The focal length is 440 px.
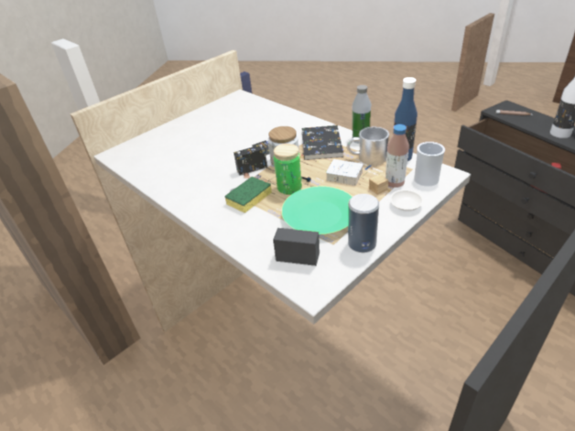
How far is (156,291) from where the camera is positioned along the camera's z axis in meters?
1.870

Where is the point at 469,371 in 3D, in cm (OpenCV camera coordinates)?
(72.3, 62.3, 174.8)

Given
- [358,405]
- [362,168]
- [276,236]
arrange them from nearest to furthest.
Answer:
[276,236] < [362,168] < [358,405]

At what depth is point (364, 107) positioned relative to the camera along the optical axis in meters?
1.276

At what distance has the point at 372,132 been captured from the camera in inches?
50.12

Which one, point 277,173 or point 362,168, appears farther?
point 362,168

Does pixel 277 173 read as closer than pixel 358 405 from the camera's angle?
Yes

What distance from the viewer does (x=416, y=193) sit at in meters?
1.107

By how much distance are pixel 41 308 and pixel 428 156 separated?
2013mm

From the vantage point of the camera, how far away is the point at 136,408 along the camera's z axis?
1.739 meters

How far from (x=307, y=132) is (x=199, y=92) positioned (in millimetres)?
482

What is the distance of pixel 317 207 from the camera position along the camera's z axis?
1120 mm

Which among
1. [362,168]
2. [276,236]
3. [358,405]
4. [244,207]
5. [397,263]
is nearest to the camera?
[276,236]

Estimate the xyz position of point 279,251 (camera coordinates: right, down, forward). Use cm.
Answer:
(-1.7, 7.8, 96.2)

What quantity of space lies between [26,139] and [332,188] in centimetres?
92.9

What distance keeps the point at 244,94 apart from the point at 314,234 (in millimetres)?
944

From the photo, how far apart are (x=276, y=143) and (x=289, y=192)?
0.159 m

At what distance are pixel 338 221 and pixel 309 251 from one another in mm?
161

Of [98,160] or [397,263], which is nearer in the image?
[98,160]

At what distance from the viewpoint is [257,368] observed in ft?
6.020

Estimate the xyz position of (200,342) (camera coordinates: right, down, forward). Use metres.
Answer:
(-0.390, 0.568, 1.956)

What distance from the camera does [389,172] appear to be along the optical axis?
1144 millimetres

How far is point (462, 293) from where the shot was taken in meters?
2.052
